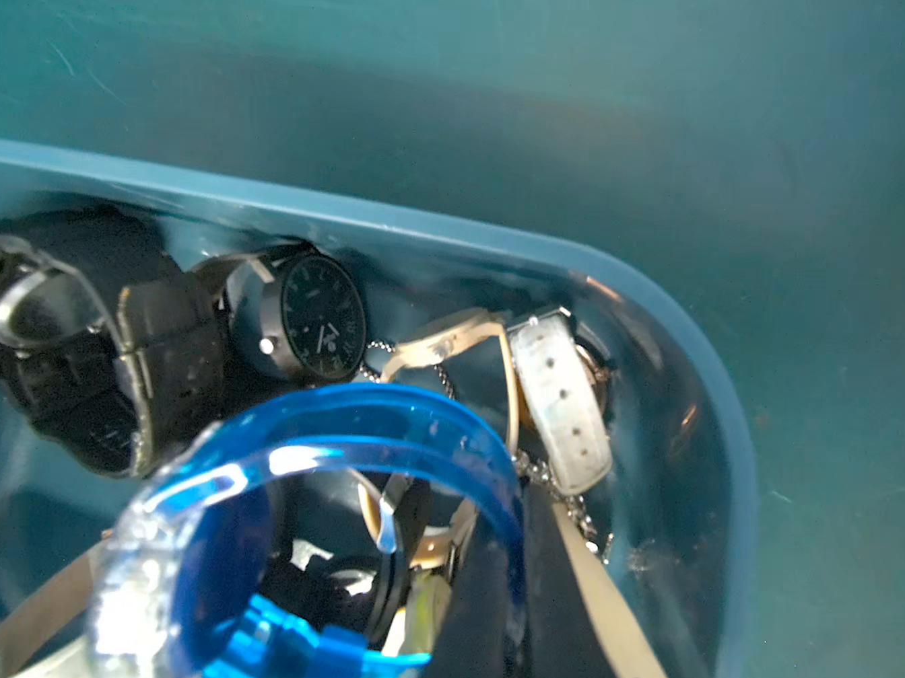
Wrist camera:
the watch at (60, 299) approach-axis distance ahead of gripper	0.048 meters
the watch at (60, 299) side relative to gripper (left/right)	Left
